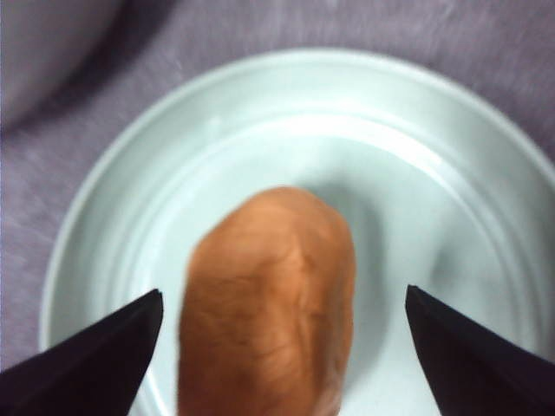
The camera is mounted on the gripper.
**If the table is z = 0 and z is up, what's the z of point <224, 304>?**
6.3 cm.

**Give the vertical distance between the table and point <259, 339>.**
6.5 cm.

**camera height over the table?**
16.3 cm.

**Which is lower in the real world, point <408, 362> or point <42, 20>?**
Point <408, 362>.

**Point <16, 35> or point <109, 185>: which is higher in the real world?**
Point <16, 35>.

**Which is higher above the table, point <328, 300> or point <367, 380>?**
Point <328, 300>.

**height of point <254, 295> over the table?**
6.4 cm.

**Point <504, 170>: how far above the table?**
1.9 cm.

